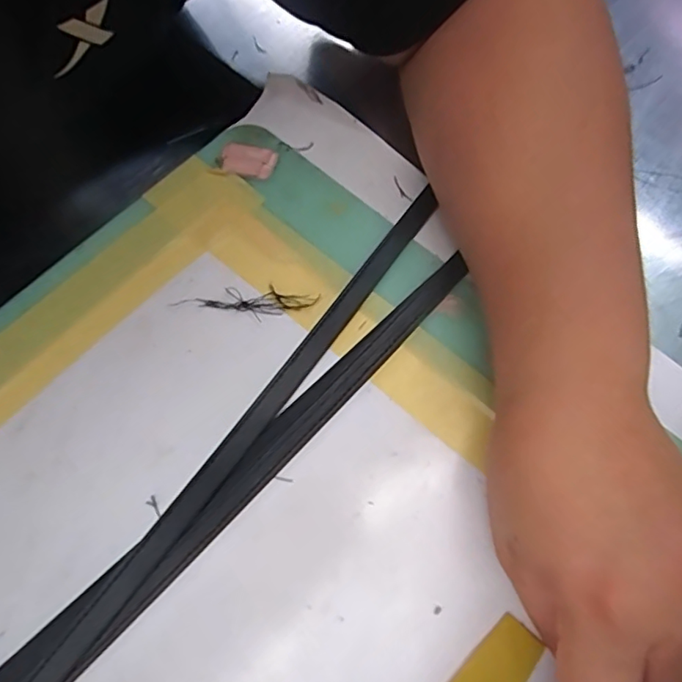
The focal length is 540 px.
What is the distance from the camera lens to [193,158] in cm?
31.8

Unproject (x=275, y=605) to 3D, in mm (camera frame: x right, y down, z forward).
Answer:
(-29, 115, 235)

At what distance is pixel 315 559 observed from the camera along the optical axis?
24.3 centimetres

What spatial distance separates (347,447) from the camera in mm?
259

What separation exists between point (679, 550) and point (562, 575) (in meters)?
0.038

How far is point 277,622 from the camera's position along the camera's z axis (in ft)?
0.763

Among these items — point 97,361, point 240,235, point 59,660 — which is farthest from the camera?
point 240,235

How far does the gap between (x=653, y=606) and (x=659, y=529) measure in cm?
2.5

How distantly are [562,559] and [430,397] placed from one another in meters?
0.104

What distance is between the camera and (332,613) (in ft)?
0.773

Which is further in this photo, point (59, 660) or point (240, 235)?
point (240, 235)

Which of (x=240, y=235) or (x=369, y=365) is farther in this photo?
(x=240, y=235)

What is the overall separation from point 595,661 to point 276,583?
5.04 inches

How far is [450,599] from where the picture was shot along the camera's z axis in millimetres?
236

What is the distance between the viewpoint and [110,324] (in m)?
0.283

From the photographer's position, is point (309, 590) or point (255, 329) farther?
point (255, 329)

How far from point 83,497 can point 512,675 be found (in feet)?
0.679

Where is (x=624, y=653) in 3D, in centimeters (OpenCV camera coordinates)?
(8.9, 9.8, 17.0)

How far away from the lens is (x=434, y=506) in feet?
0.818

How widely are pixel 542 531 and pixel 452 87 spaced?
0.217m

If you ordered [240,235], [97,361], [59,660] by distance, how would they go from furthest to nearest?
[240,235], [97,361], [59,660]

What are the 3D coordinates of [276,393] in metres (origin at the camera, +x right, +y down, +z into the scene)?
(-0.031, 0.026, 0.262)

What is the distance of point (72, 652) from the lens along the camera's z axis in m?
0.222
